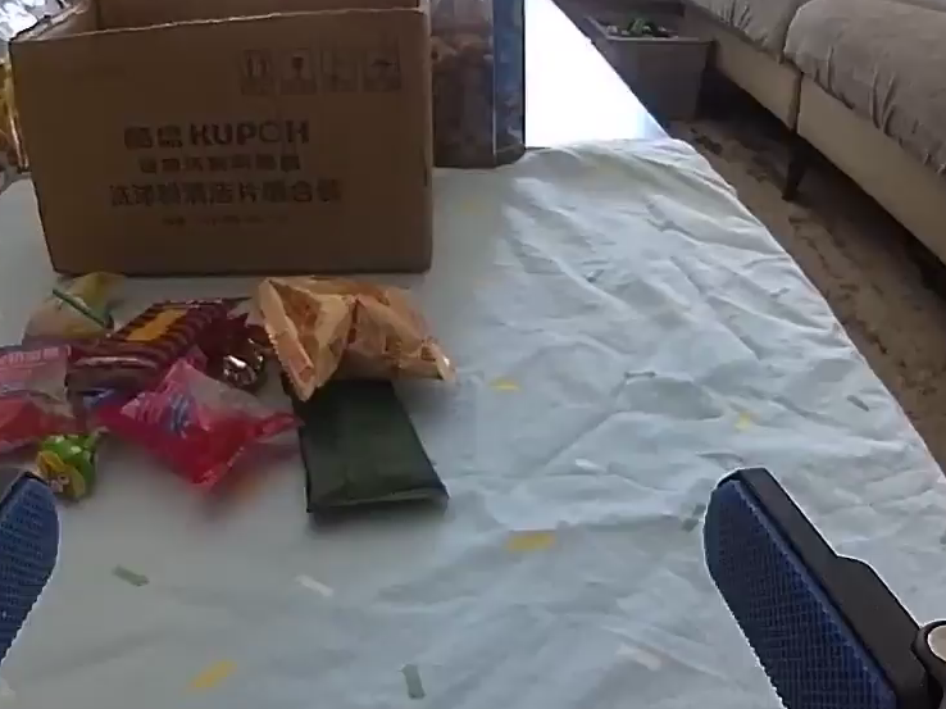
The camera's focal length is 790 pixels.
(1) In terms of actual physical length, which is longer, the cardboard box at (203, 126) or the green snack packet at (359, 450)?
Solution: cardboard box
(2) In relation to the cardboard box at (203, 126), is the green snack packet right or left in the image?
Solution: right
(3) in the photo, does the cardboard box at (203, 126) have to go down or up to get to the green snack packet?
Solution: down
